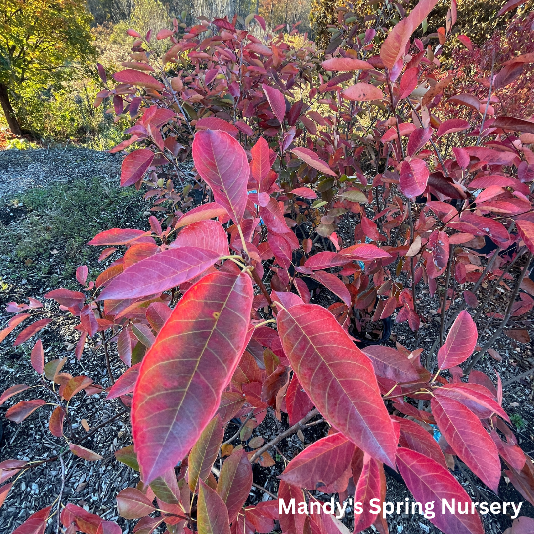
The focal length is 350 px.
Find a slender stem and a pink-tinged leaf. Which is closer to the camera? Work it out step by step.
Slender stem: pixel (284, 434), depth ≈ 23.1 cm
Pink-tinged leaf: pixel (189, 370), depth ≈ 12.1 cm
Depths: 12.1 < 23.1
Closer to the camera: pink-tinged leaf
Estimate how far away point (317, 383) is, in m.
0.13
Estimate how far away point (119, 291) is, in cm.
13.9
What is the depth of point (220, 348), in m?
0.12
